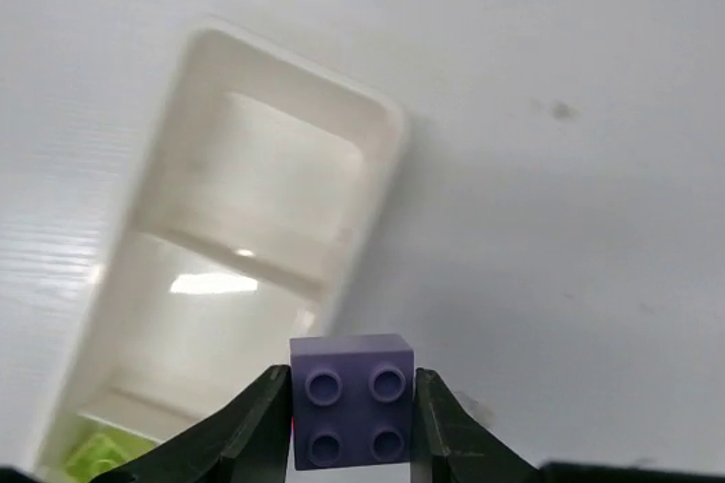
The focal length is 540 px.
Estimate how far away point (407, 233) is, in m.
0.287
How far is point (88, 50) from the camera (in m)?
0.262
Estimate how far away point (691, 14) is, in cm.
28.5
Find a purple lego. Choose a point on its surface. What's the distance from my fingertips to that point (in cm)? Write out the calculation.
Where the fingertips would meet: at (341, 382), depth ≈ 14.9 cm
Purple lego: at (352, 381), depth ≈ 13.5 cm
Ahead = object depth - fingertip depth = 13.5 - 14.9 = -1.4 cm
Right of the fingertips ≈ 0.3 cm
Down from the fingertips ≈ -0.2 cm
Straight-line distance = sqrt(ahead^2 + right^2 + down^2) = sqrt((-1.4)^2 + 0.3^2 + (-0.2)^2) = 1.4 cm
